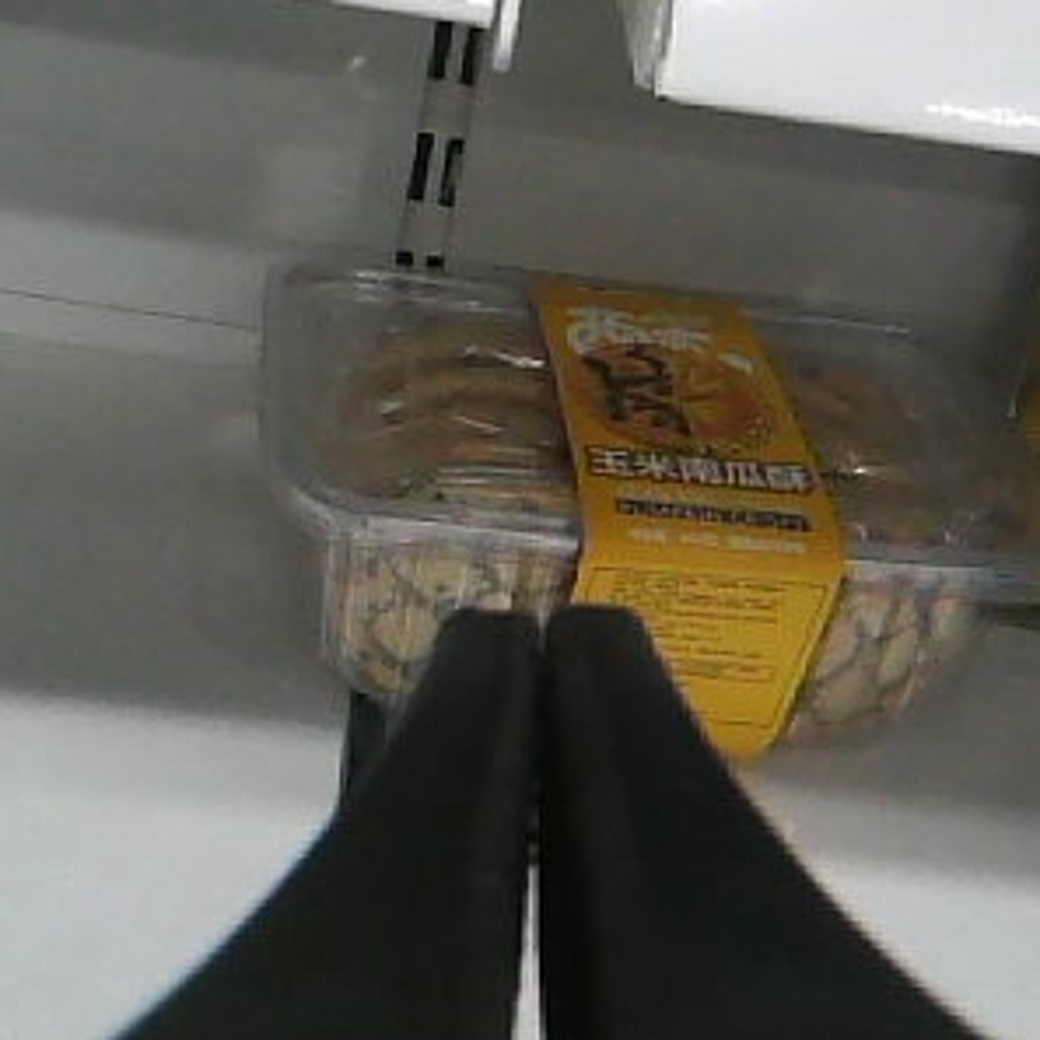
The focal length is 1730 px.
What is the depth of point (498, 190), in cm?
64.3
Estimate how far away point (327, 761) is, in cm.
49.7
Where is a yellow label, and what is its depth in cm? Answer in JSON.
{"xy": [709, 523], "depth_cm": 46.6}
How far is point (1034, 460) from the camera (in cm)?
54.3
